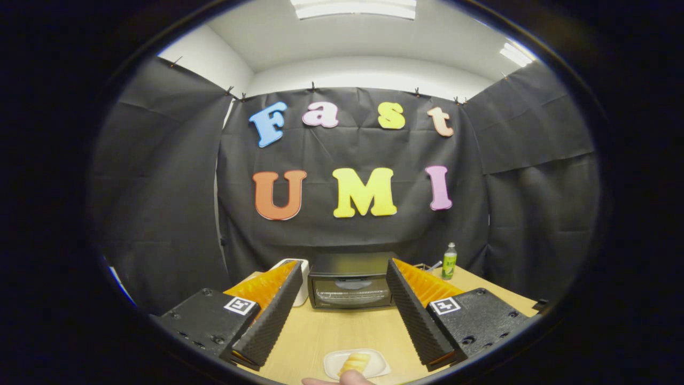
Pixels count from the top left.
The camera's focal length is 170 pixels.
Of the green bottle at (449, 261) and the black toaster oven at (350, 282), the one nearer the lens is the black toaster oven.
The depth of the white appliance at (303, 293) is 49.3 cm.
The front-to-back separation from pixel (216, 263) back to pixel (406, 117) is 35.5 cm.
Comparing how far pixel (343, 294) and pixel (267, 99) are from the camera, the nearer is pixel (343, 294).
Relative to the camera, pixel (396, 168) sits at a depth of 96.1 cm.
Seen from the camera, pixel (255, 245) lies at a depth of 79.9 cm.
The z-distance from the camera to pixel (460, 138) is 97.2 cm.
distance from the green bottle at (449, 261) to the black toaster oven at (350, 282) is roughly 45.9 cm
